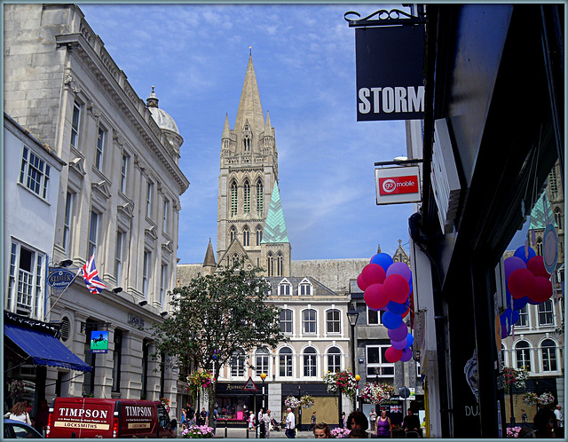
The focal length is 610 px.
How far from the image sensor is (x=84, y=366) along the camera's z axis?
67.8ft

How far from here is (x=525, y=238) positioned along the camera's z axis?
4777mm

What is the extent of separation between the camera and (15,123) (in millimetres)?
18281

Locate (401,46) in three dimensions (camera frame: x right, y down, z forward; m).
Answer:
(1.81, -2.68, 9.37)

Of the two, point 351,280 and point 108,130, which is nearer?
point 108,130

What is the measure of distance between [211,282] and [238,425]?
12.2 meters

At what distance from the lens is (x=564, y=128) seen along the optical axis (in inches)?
111

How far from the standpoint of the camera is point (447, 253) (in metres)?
9.82

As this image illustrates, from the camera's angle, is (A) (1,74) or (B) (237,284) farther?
(B) (237,284)

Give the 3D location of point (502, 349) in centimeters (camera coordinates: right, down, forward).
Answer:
(232, 136, 646)

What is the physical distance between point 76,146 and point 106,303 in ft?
23.5

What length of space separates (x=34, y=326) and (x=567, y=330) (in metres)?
18.6

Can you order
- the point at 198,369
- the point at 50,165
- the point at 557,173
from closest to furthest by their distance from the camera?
the point at 557,173 → the point at 50,165 → the point at 198,369

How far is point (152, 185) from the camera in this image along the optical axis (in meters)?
35.2

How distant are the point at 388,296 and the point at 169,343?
17.7 meters

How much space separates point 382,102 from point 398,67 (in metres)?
0.67

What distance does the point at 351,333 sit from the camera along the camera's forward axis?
25.2 meters

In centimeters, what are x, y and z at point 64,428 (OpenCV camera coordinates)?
(-557, 525, 1545)

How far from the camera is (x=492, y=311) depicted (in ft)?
23.6

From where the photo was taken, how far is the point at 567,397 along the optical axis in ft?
12.0

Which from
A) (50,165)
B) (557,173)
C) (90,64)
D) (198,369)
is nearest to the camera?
(557,173)

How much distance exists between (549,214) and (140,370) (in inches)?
1192

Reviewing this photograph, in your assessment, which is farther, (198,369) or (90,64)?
(198,369)
